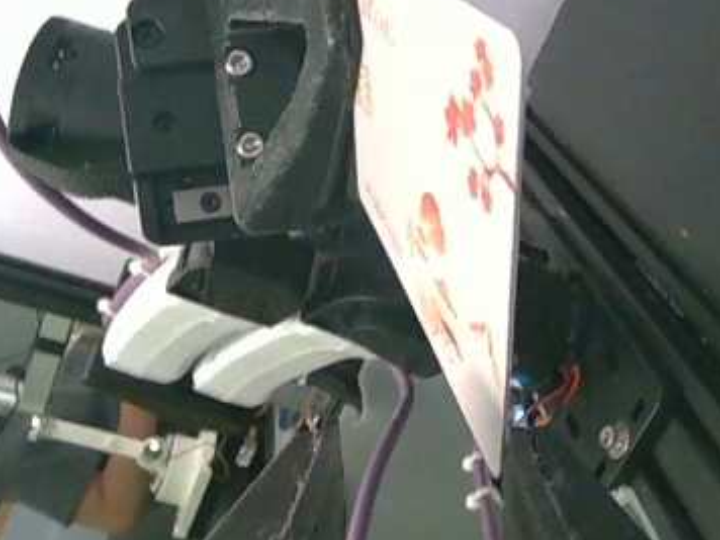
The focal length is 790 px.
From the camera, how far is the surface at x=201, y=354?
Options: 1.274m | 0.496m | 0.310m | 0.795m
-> 0.496m
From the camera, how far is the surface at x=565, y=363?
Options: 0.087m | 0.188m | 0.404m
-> 0.404m
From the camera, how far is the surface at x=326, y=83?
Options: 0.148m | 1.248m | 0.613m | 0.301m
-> 0.148m
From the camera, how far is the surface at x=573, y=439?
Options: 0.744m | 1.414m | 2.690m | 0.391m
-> 0.391m
